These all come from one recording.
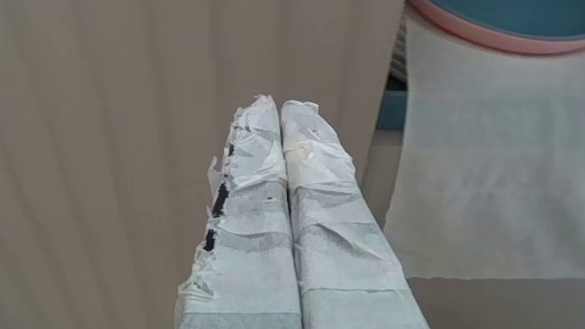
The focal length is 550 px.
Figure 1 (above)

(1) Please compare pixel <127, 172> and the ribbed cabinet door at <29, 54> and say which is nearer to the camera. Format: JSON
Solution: {"answer": "ribbed cabinet door at <29, 54>"}
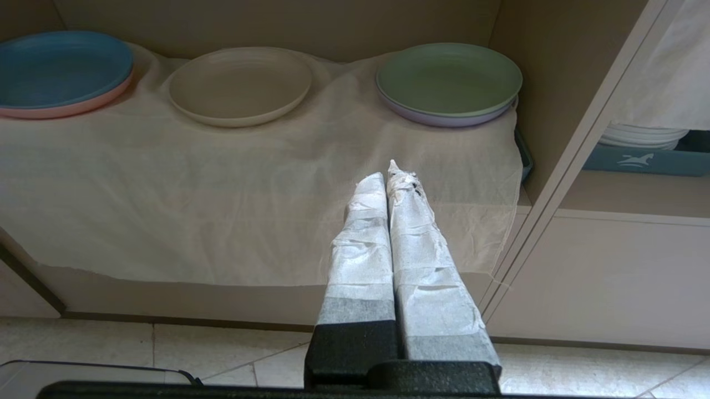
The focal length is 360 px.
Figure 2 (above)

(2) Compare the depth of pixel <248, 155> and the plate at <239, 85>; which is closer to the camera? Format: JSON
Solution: {"answer": "pixel <248, 155>"}
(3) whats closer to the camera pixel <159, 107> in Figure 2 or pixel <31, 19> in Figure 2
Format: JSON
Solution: {"answer": "pixel <159, 107> in Figure 2"}
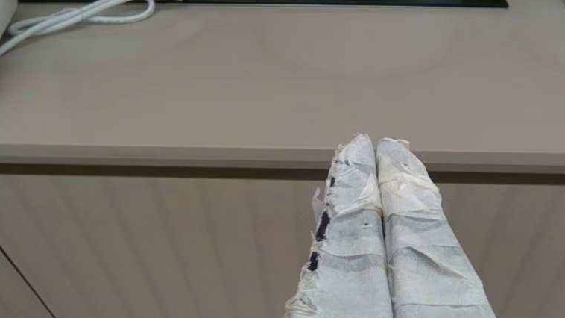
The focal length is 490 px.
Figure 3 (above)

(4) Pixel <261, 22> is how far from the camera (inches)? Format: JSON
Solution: {"answer_in": 23.1}
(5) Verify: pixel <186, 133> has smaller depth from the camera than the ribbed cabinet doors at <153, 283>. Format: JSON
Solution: {"answer": true}
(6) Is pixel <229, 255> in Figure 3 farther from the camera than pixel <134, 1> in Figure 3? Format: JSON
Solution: {"answer": false}
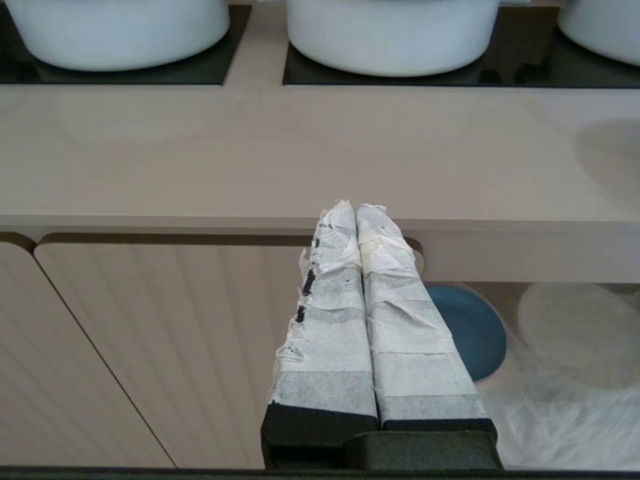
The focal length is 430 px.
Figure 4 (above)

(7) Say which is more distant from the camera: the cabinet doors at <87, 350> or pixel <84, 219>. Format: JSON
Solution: {"answer": "cabinet doors at <87, 350>"}
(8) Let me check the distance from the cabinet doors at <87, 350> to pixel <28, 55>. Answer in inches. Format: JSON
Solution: {"answer_in": 18.5}
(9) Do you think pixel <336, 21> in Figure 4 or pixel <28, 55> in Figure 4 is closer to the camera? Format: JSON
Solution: {"answer": "pixel <336, 21> in Figure 4"}
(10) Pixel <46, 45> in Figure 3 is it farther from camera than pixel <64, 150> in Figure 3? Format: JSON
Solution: {"answer": true}
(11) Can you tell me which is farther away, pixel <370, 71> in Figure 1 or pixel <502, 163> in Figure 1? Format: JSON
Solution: {"answer": "pixel <502, 163> in Figure 1"}
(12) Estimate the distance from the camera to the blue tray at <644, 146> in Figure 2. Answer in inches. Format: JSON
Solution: {"answer_in": 19.2}
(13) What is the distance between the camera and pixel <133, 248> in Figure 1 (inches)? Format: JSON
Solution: {"answer_in": 20.1}
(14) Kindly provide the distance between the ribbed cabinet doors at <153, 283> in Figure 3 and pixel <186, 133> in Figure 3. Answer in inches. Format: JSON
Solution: {"answer_in": 8.6}
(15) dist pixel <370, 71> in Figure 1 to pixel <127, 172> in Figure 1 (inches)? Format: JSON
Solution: {"answer_in": 8.2}
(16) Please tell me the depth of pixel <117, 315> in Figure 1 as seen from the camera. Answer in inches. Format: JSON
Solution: {"answer_in": 23.6}
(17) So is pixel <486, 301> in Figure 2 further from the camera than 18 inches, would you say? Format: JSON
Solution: {"answer": true}
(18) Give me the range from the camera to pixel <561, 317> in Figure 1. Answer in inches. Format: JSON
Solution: {"answer_in": 26.6}
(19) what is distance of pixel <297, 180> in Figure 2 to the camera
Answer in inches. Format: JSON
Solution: {"answer_in": 17.4}
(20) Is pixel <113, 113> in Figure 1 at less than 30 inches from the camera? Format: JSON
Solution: {"answer": true}
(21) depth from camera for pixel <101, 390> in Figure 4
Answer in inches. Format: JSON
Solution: {"answer_in": 25.1}
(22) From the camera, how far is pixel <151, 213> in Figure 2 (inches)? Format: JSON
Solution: {"answer_in": 18.7}
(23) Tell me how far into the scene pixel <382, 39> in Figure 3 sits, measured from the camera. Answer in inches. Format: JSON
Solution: {"answer_in": 21.3}
